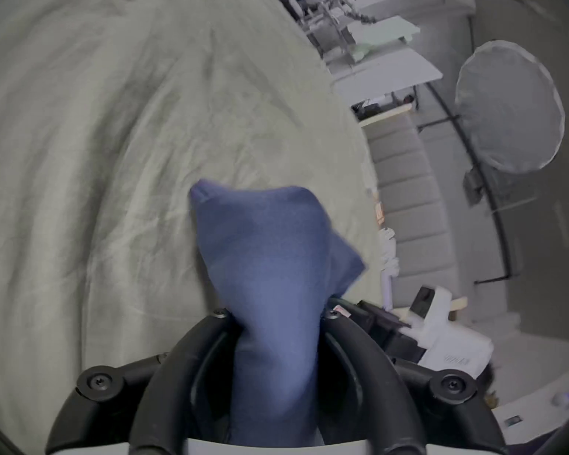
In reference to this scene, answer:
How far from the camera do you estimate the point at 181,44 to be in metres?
0.12

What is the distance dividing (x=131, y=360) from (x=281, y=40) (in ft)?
1.84

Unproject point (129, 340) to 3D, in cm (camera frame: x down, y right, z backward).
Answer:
(5.8, -7.6, -7.6)

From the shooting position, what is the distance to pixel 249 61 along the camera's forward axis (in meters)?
0.21

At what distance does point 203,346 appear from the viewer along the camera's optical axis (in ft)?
0.22

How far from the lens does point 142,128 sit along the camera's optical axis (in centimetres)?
9.6

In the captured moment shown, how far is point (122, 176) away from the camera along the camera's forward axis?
86mm

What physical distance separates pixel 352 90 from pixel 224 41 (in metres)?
3.28

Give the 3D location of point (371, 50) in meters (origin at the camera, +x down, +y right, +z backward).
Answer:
(-3.255, 1.681, -2.753)

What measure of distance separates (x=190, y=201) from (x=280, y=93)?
0.772ft

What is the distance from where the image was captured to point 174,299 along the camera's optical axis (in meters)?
0.10

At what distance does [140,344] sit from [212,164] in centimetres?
12.7

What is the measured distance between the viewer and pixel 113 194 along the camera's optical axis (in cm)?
8.1

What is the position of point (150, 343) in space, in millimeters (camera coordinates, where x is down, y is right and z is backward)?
(63, -69, -86)

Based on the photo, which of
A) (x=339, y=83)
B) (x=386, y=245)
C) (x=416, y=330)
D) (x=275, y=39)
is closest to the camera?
(x=416, y=330)

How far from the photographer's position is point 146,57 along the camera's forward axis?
0.305 ft

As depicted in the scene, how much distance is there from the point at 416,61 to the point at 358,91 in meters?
1.16

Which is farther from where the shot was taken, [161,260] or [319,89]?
[319,89]

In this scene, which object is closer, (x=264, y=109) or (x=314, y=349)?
(x=314, y=349)

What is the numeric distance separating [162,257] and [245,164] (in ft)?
0.36

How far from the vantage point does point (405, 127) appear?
3.403ft

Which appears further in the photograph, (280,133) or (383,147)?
(383,147)

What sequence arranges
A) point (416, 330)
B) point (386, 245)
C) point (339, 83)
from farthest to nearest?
1. point (339, 83)
2. point (386, 245)
3. point (416, 330)
